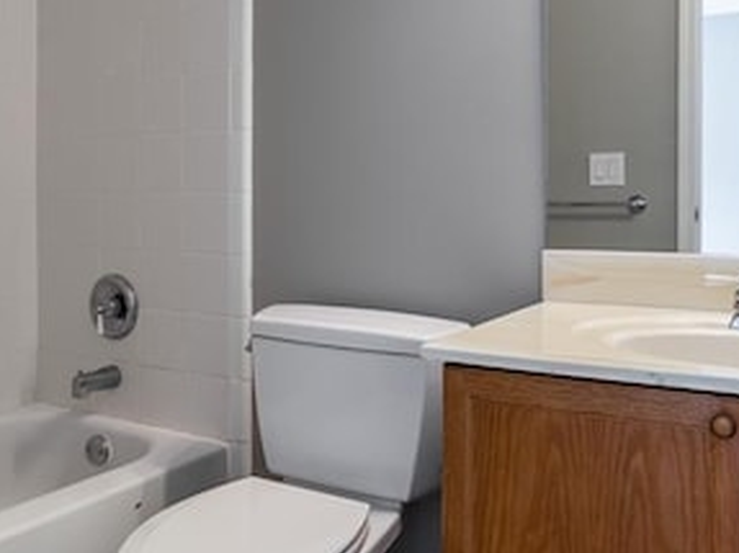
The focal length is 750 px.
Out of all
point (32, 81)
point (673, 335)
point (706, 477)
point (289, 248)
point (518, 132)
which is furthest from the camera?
point (32, 81)

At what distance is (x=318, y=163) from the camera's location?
180 cm

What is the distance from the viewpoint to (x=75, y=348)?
222cm

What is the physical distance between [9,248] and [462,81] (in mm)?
1444

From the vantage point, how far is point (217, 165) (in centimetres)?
190

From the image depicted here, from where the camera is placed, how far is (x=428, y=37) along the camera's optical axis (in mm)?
1633

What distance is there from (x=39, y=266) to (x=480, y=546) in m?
1.70

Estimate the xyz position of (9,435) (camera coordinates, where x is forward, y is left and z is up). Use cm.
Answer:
(211, 101, -44)

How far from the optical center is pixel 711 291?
1.44m

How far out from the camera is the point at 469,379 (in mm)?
1087

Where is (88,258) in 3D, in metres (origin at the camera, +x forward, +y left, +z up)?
(2.16, 0.82, 0.06)

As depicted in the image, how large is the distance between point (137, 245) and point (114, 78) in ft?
1.58

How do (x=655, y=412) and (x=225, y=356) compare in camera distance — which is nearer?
(x=655, y=412)

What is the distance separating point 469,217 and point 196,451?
2.94 feet

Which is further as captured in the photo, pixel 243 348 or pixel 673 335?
pixel 243 348

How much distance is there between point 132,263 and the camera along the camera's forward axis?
207 cm

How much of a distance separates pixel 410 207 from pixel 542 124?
0.35 meters

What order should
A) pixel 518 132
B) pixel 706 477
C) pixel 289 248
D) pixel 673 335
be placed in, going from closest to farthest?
pixel 706 477 → pixel 673 335 → pixel 518 132 → pixel 289 248

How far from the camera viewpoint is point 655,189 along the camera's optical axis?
151 cm

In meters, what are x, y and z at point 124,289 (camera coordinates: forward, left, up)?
(2.07, 0.69, -0.03)

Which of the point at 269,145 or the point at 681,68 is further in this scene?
the point at 269,145

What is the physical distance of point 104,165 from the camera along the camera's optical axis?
2099 mm

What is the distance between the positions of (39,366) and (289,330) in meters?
1.12
